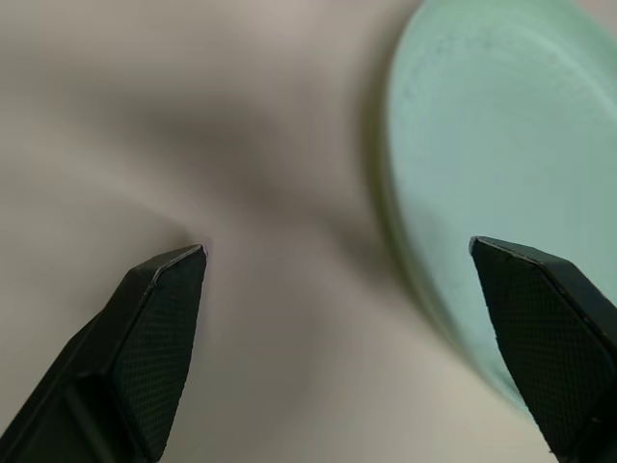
Q: Of the two, point column 260, row 107 and point column 191, row 376, which one is farther back?
A: point column 260, row 107
Q: the depth at point column 484, row 257?
A: ~0.10 m
Q: distance from camera to point column 511, row 70?
A: ~0.18 m
Q: Give me the depth of point column 143, row 274.
A: ~0.07 m
Q: What's the distance from my viewpoint to point column 311, row 360?
A: ~0.11 m
Q: How far is point column 286, row 115 to point column 191, row 376?
A: ~0.08 m
Q: Estimate the camera's range to point column 286, row 115.
A: ~0.12 m
